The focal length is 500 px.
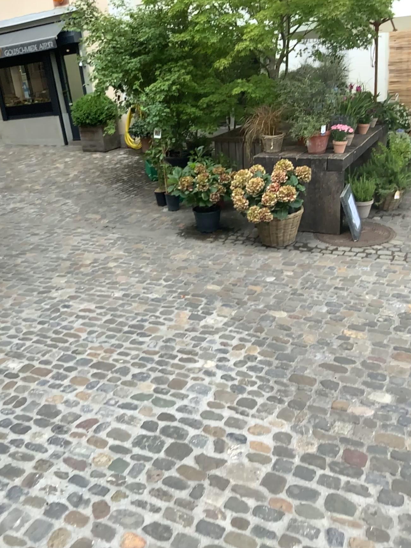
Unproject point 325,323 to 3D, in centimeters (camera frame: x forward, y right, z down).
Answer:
(324, 76, 31)

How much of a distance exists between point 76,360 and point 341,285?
1999 mm

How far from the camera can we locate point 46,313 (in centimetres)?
366

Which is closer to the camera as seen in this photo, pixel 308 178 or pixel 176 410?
pixel 176 410

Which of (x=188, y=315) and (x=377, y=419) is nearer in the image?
(x=377, y=419)

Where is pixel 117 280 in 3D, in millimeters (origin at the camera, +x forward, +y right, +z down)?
(4186, -734, 54)

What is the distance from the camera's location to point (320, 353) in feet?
9.52

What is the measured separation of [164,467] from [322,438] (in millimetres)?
701

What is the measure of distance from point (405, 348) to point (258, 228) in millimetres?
2179

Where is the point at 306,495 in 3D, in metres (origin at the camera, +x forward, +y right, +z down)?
(1.96, 0.38, 0.85)

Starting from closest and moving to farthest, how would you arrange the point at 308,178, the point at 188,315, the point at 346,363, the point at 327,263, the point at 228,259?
1. the point at 346,363
2. the point at 188,315
3. the point at 327,263
4. the point at 228,259
5. the point at 308,178

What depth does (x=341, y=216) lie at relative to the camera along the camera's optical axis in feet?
16.0

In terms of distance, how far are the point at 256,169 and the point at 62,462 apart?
3.26m

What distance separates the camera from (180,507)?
6.37ft

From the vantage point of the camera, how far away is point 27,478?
2142 millimetres

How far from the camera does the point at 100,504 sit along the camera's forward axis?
1.98 metres

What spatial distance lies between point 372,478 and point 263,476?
43 cm

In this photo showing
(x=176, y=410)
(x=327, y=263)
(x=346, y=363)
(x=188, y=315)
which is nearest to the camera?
(x=176, y=410)

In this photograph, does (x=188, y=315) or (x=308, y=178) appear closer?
(x=188, y=315)

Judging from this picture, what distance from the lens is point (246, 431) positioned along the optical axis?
2320 millimetres

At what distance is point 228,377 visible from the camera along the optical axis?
8.98ft

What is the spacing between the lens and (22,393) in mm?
2729

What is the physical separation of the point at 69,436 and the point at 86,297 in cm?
165
